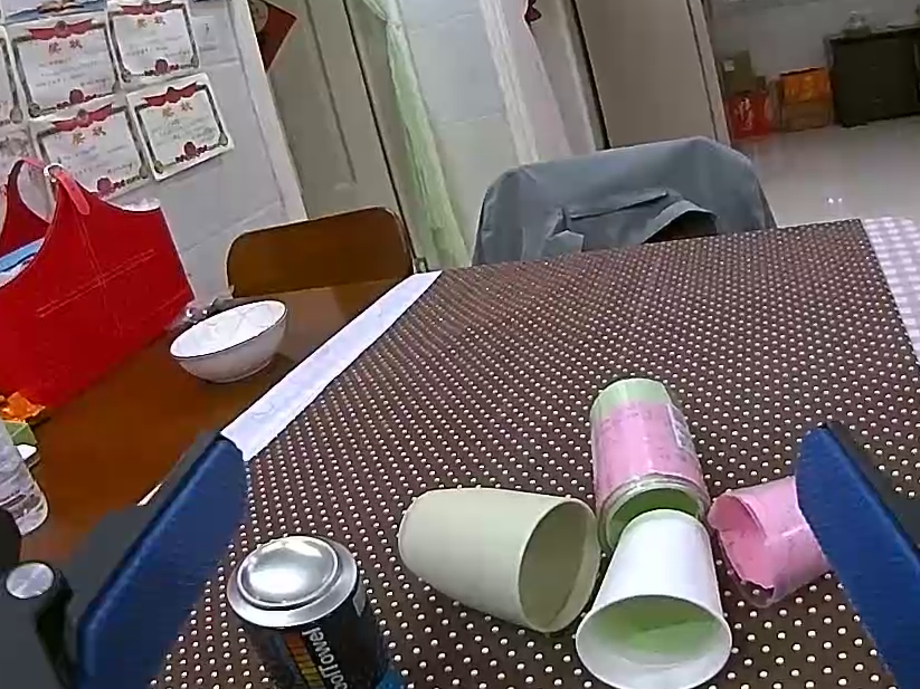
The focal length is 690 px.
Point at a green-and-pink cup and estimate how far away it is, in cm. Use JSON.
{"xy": [647, 456], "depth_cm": 38.5}
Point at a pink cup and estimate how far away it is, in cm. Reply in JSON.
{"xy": [765, 539], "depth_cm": 30.8}
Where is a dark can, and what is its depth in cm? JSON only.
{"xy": [318, 640], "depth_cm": 25.7}
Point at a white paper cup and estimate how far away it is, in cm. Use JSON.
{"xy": [658, 612], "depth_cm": 29.8}
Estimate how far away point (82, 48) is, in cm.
118.9
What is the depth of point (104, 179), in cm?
123.3
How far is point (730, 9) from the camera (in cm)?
477.0
